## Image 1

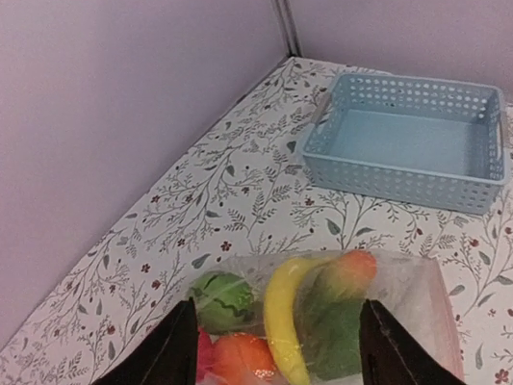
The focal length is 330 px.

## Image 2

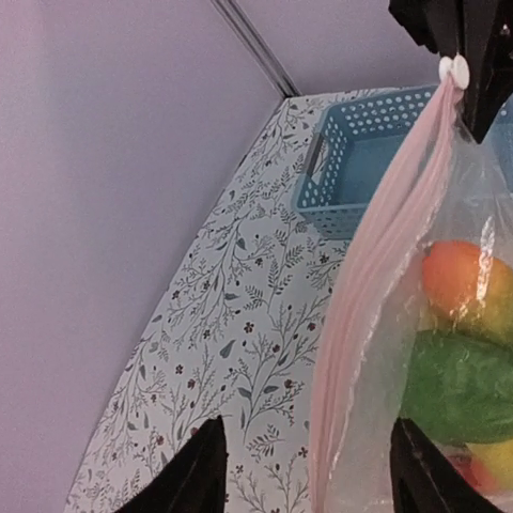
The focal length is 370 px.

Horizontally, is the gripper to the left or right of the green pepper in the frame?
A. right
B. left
B.
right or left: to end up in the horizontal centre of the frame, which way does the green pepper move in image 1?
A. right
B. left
B.
